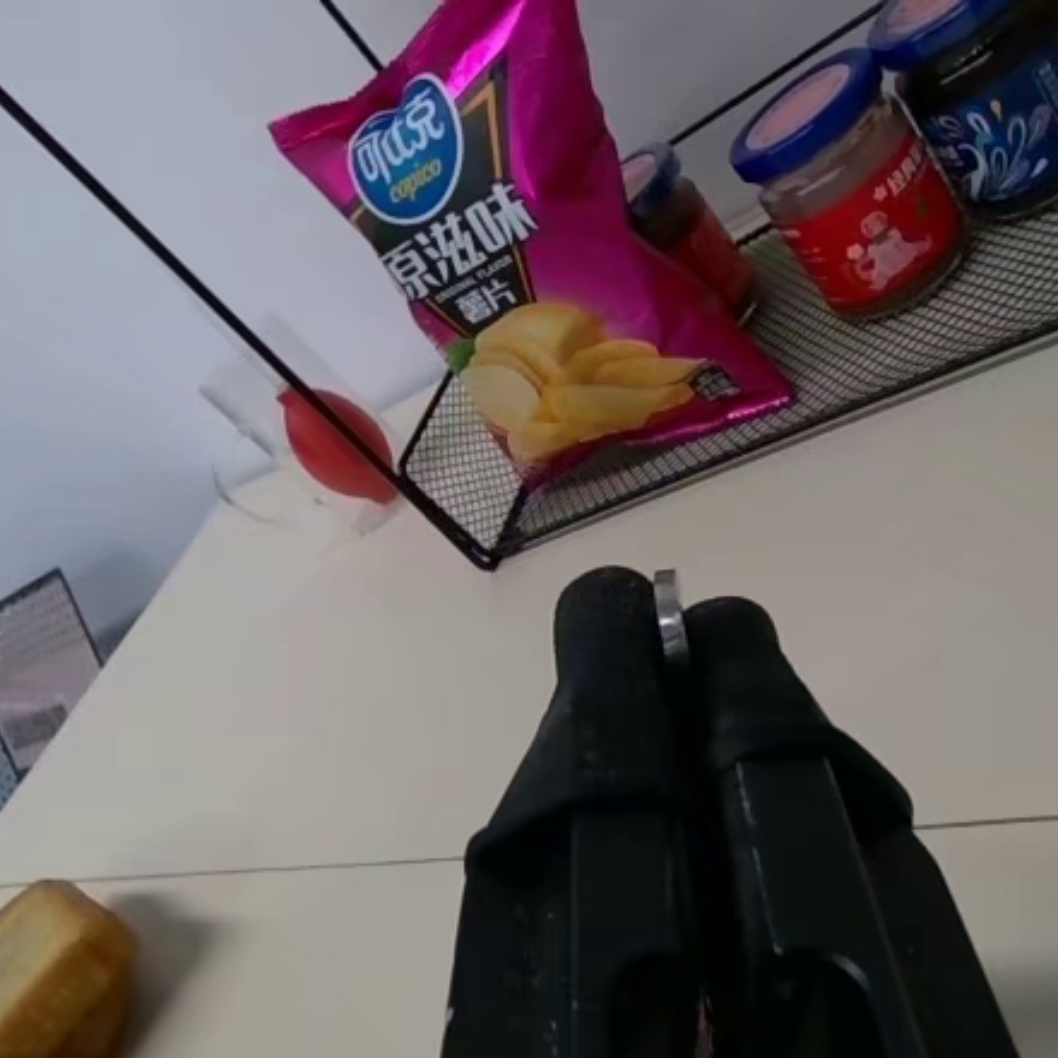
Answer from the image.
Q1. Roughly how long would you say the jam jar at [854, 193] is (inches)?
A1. about 3.8 in

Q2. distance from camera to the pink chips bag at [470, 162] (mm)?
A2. about 344 mm

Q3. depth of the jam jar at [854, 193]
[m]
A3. about 0.343 m

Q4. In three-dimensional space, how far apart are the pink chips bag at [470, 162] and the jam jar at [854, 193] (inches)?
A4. about 5.6 in

